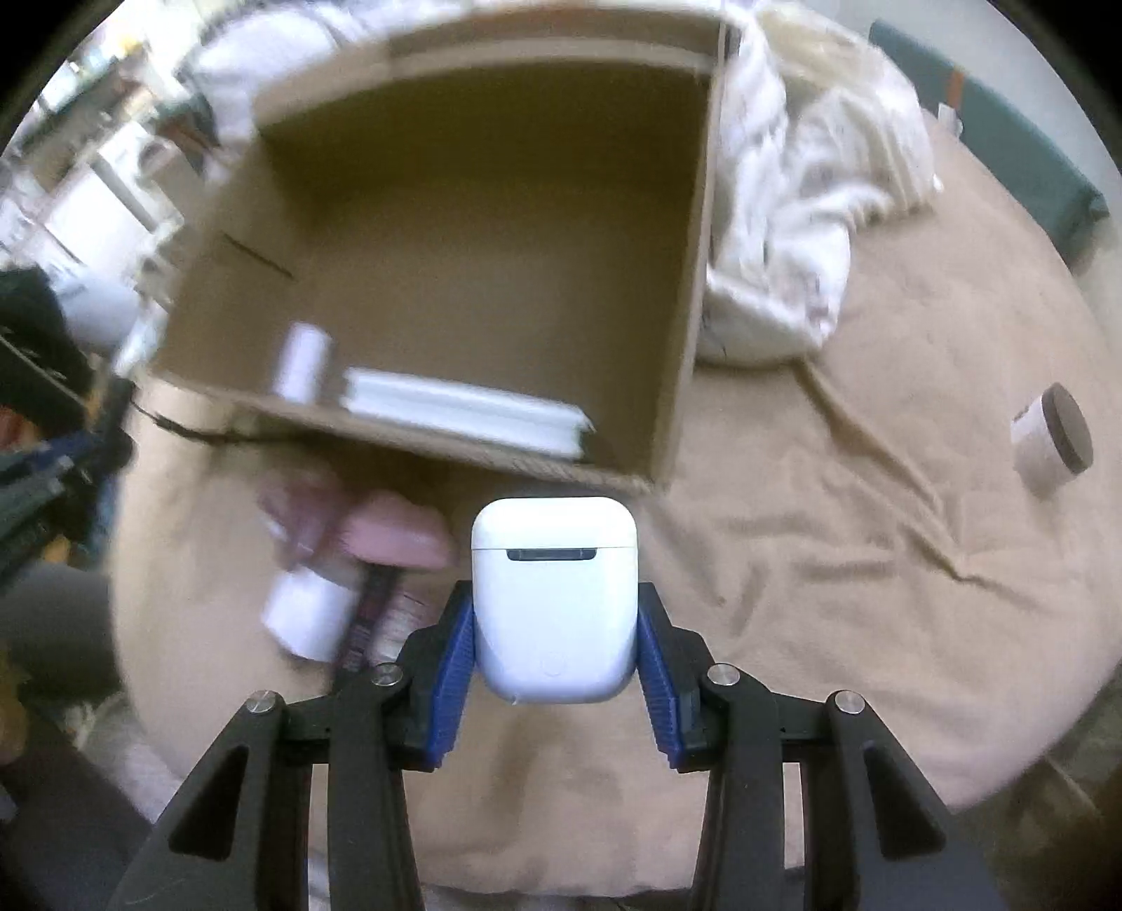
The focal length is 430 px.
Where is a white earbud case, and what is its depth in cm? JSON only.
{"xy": [555, 567], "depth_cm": 9.9}
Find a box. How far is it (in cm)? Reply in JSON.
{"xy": [484, 200], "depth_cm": 23.7}
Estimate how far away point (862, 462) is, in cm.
19.8
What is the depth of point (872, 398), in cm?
20.6
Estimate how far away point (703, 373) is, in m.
0.229
